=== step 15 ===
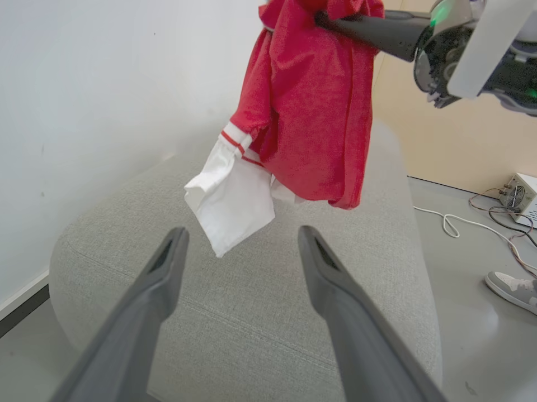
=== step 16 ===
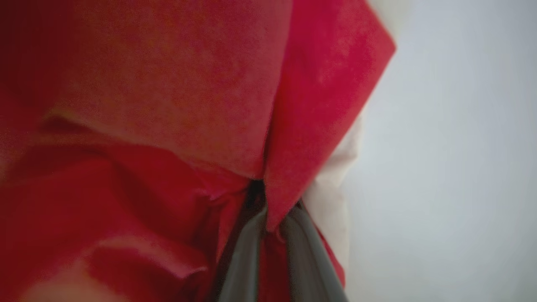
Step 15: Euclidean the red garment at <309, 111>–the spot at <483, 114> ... 161.5 centimeters
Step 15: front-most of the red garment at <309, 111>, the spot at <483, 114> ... the red garment at <309, 111>
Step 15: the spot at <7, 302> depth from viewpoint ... 50.4 centimeters
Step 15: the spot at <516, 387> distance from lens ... 70.2 centimeters
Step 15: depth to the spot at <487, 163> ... 152.5 centimeters
